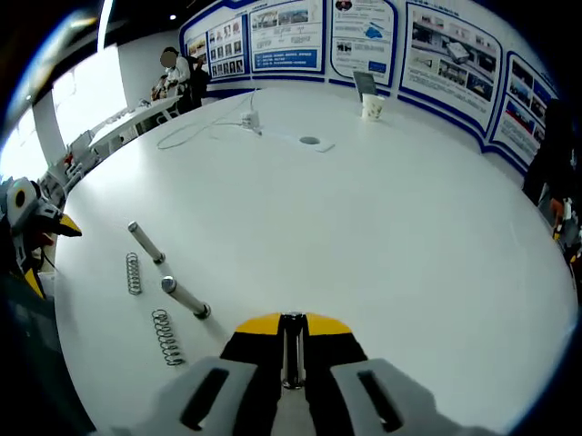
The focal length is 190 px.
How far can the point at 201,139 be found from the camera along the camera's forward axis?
0.392 m

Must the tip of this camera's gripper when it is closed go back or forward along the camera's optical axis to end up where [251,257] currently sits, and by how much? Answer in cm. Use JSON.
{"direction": "forward", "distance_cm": 5.7}

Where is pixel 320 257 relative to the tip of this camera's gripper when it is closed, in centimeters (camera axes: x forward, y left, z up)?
(5.7, -2.1, 3.0)

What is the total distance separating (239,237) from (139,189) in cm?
25.3

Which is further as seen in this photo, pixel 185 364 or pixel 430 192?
pixel 430 192

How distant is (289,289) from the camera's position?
161mm

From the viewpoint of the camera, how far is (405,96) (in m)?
1.278

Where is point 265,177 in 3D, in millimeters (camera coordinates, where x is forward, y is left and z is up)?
(271, 43, 68)

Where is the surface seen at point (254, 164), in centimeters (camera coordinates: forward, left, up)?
(29.6, 6.5, 9.7)

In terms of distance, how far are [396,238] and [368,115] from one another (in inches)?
18.06

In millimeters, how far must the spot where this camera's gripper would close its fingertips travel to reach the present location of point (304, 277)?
46

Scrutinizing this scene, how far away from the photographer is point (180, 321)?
5.24 inches

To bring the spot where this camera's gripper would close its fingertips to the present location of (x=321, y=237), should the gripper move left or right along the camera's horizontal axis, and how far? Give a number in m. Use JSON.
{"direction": "right", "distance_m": 0.024}

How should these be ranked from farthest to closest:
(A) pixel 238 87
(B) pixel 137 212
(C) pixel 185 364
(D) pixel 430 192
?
(A) pixel 238 87 → (D) pixel 430 192 → (B) pixel 137 212 → (C) pixel 185 364

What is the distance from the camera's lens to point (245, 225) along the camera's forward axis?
0.209m

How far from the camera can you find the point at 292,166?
0.956ft

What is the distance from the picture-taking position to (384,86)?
1.337m

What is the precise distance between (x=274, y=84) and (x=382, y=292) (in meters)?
2.714

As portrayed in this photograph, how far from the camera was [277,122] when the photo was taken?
0.447 meters

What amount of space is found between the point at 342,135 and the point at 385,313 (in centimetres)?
37.1

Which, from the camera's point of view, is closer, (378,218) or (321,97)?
(378,218)

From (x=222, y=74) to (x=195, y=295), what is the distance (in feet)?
11.813

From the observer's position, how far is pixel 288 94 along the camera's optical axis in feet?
2.506

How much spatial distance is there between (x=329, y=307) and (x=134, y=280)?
211mm

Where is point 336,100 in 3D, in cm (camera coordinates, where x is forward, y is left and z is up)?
(68.6, -18.3, 53.5)

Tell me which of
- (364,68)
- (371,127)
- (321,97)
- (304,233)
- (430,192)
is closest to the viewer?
(304,233)

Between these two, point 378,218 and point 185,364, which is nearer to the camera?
point 185,364
